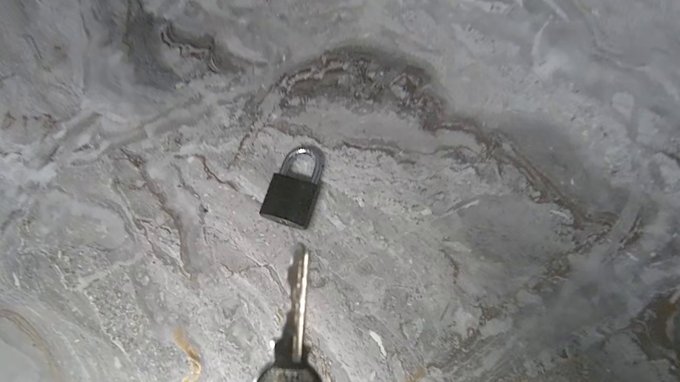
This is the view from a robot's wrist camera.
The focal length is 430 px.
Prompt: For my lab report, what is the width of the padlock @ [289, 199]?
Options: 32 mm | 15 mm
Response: 32 mm

